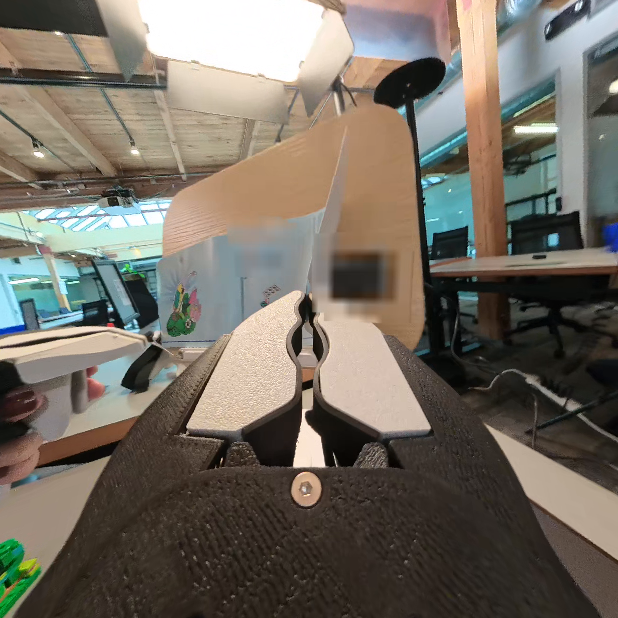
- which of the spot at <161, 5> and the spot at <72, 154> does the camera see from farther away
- The spot at <72, 154> is the more distant one.
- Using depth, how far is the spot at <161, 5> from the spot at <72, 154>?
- Just about 590 centimeters.
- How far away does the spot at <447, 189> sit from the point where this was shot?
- Looks like 437 centimeters.
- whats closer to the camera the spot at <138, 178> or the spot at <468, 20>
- The spot at <468, 20> is closest.
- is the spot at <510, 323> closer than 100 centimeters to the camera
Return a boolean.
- False
